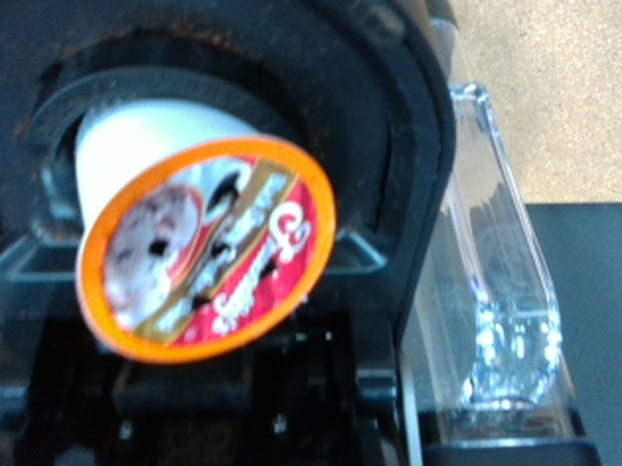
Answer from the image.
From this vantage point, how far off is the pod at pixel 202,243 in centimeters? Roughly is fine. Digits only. 11
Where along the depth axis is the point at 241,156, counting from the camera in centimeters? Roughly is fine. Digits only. 10
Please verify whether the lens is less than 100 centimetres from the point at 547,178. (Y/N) Y
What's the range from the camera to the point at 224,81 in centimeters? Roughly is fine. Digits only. 11
